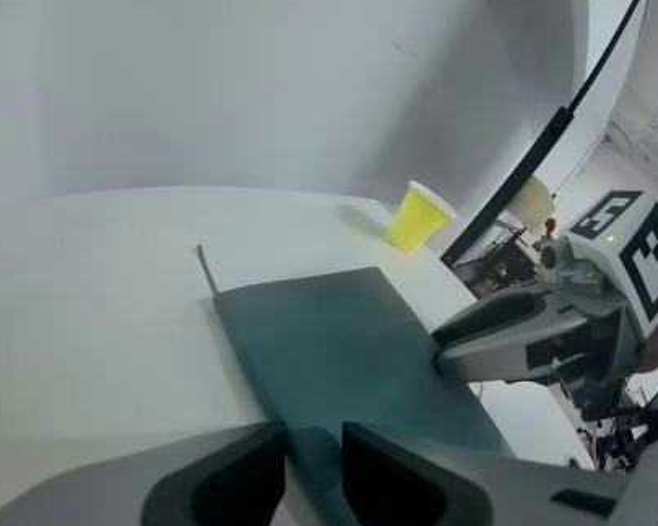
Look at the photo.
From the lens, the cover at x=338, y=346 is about 13.8cm away.
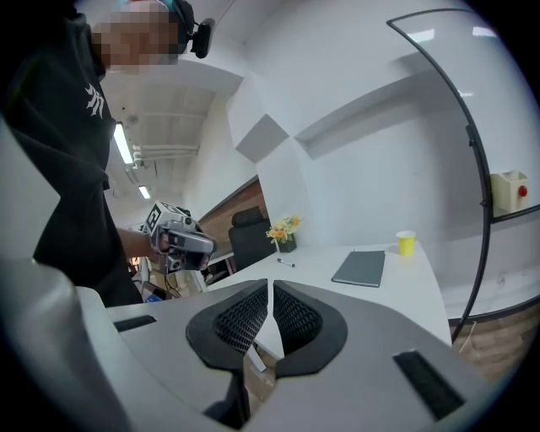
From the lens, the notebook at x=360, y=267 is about 36.7cm away.
